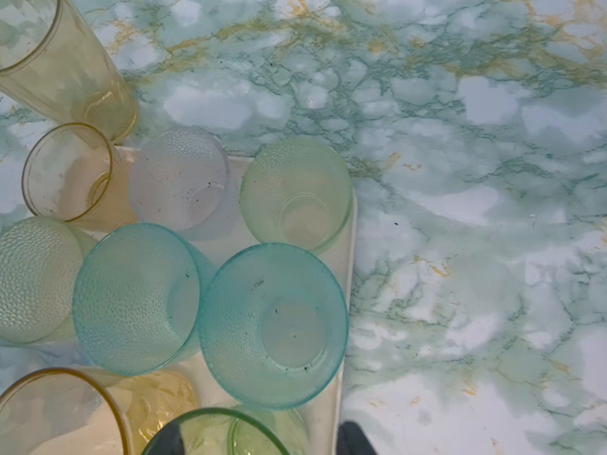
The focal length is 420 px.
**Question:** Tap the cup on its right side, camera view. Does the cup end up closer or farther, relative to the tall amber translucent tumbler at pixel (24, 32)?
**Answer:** Closer

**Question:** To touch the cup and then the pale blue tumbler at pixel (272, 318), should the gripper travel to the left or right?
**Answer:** Right

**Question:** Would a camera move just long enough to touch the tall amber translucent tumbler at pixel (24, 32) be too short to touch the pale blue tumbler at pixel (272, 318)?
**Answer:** No

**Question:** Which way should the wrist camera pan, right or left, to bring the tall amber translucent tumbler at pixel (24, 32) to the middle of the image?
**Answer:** Left

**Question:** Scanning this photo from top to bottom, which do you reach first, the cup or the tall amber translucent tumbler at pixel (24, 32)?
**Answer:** The tall amber translucent tumbler

